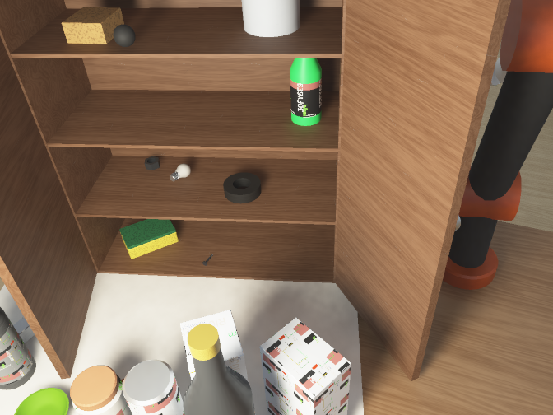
**Question:** The bulb near (181,172) is how far from the camera in cm? Reply in plain English.
**Answer:** Around 91.7 cm.

**Question:** camera to the nut near (152,163) distance pls
Answer in cm. Reply in plain English.
**Answer:** The depth is 95.3 cm.

**Question:** Checking: how far is the surface at (93,187) from my camera right now in cm? Reply in plain English.
**Answer:** Maybe 92.6 cm.

**Question:** Could you check which is nearer to the camera, the sponge near (148,236) or the surface at (438,174)? Reply in plain English.
**Answer:** Looks like the surface at (438,174).

**Question:** Range to the surface at (310,230) in cm? Reply in plain English.
**Answer:** The surface at (310,230) sits about 101.8 cm away.

**Question:** Let me know the depth of the surface at (297,204). Answer in cm. Reply in plain English.
**Answer:** It's about 85.9 cm away.

